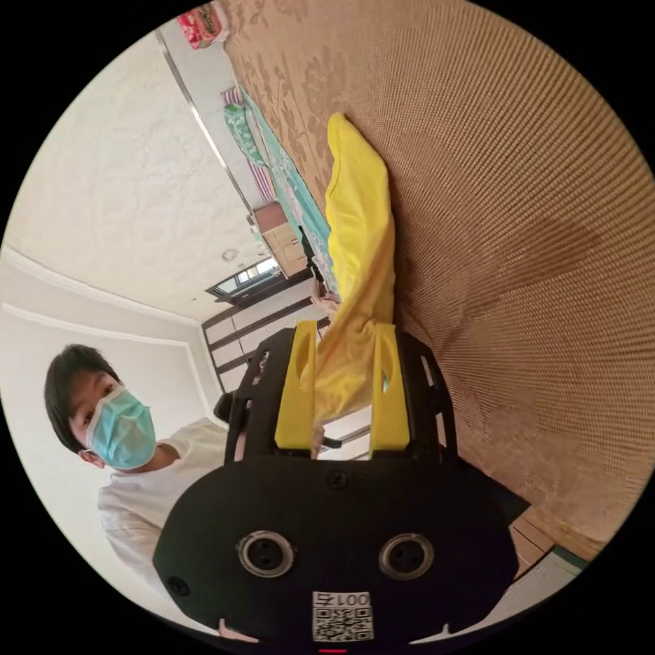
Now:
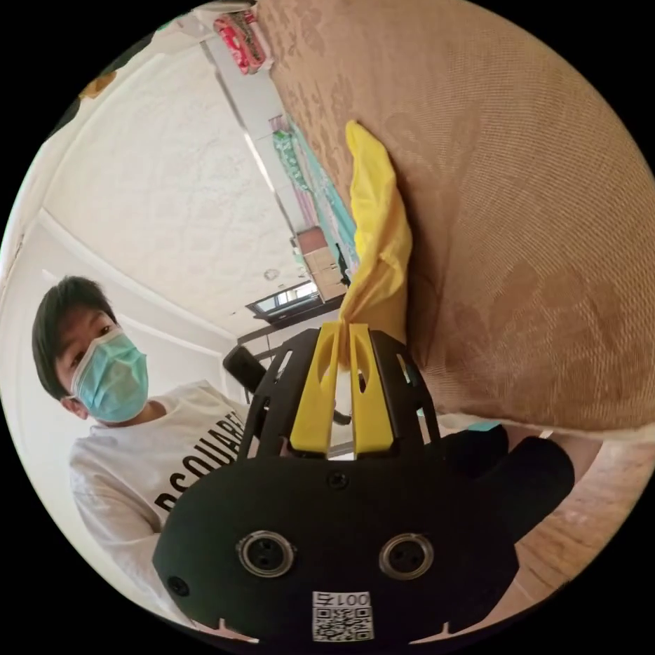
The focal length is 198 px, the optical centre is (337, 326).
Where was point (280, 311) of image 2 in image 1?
[242, 291]
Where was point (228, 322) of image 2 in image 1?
[189, 309]
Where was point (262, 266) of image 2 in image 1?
[219, 247]
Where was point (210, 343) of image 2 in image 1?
[172, 334]
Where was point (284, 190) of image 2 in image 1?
[237, 165]
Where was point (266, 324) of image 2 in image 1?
[229, 305]
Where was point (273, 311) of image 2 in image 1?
[235, 292]
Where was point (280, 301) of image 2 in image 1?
[241, 280]
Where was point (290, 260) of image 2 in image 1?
[249, 238]
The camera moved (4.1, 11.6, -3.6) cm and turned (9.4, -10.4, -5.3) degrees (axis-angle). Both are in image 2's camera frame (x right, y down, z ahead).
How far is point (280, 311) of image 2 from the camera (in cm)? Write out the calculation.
Same point in image 1: (242, 291)
Lens distortion: too large to triangulate
Depth ≈ 428.5 cm
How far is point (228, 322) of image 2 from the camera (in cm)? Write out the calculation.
Same point in image 1: (189, 309)
Lens distortion: too large to triangulate
Depth ≈ 409.1 cm
